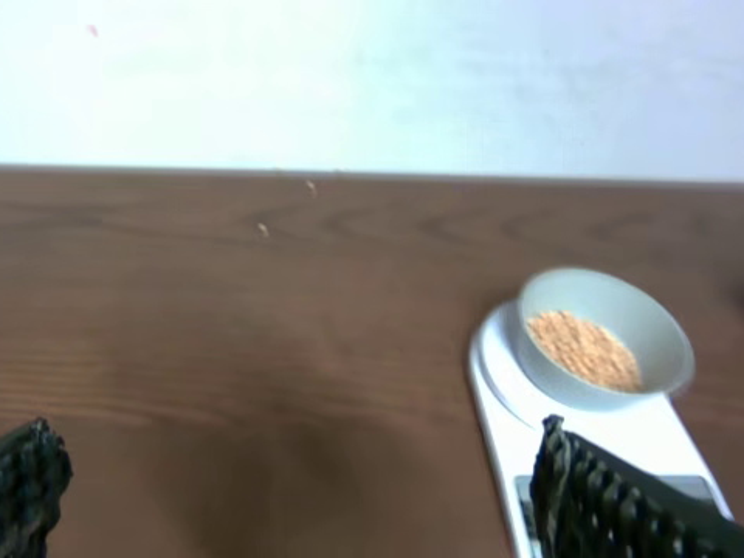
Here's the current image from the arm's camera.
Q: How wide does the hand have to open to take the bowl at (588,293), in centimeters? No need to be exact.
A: 12cm
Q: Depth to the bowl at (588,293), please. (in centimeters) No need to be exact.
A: 41cm
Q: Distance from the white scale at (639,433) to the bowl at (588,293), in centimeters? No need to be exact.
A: 11cm
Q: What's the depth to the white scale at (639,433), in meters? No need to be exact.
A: 0.37m
